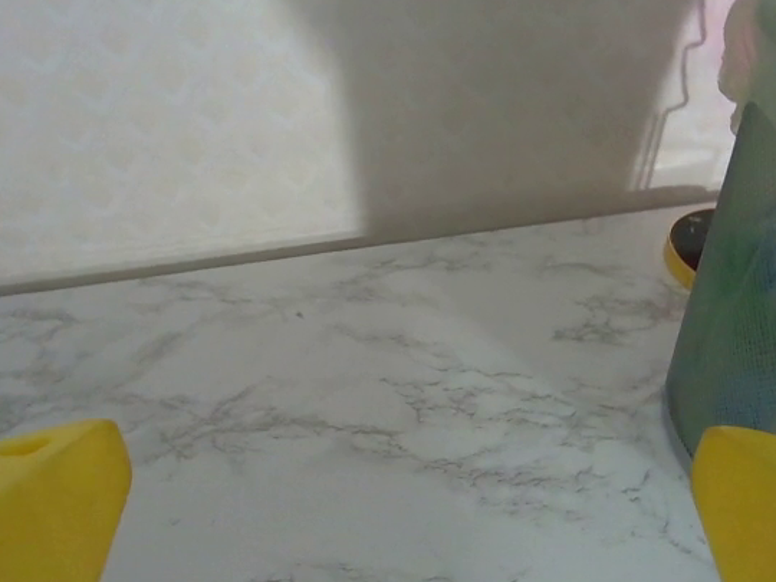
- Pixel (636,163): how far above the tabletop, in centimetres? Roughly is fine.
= 5
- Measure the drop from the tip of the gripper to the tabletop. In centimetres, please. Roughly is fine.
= 27
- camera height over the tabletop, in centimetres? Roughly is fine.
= 36
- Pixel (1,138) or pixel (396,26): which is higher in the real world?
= pixel (396,26)
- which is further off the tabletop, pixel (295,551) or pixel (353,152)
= pixel (353,152)
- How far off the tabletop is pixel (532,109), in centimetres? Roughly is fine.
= 12
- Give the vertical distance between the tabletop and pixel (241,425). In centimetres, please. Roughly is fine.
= 0
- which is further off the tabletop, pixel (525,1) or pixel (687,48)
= pixel (525,1)
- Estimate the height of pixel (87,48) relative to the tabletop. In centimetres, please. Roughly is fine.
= 22
